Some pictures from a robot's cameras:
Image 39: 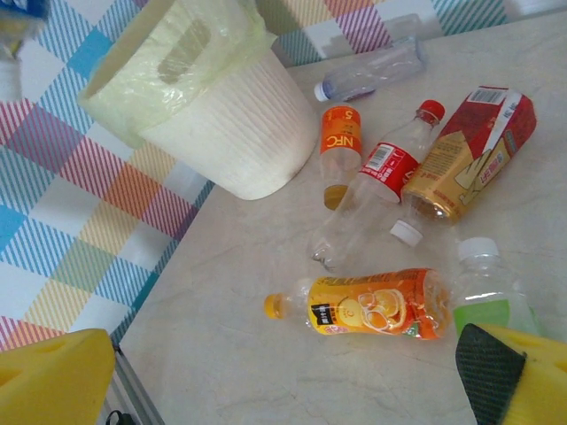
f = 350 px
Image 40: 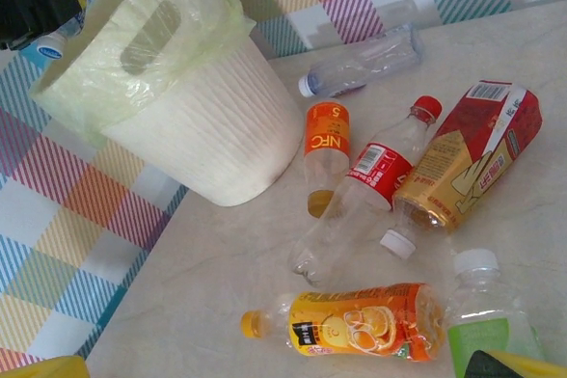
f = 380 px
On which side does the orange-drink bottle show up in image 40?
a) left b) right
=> b) right
